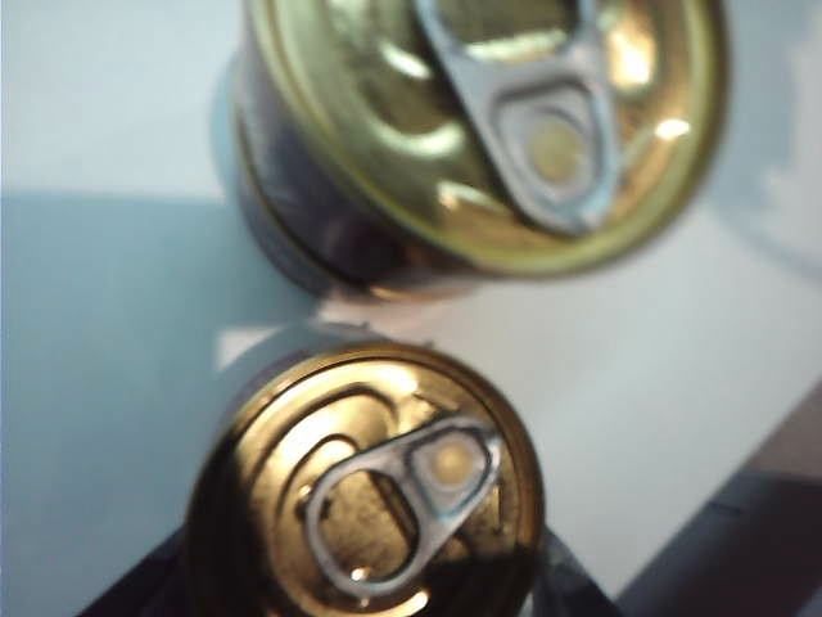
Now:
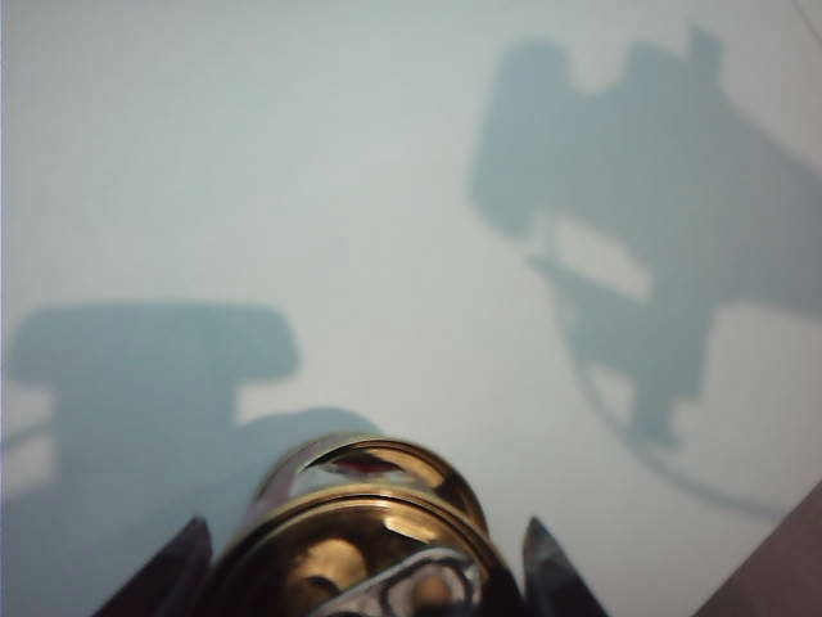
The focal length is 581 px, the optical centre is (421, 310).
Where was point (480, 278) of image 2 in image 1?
out of view
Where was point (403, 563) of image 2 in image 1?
moved
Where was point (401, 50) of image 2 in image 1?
out of view
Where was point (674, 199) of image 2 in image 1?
out of view
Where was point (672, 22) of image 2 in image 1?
out of view
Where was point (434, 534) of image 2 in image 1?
moved
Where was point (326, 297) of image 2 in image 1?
out of view
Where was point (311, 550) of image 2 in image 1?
moved
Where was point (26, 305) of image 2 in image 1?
out of view
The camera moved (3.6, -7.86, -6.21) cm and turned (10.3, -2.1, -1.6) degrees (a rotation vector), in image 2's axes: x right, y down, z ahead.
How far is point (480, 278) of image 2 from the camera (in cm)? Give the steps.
In image 1: out of view, so can't triangulate
Depth ≈ 23.0 cm
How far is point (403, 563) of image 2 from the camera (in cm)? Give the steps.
In image 1: it moved, so can't triangulate
Depth ≈ 9.3 cm
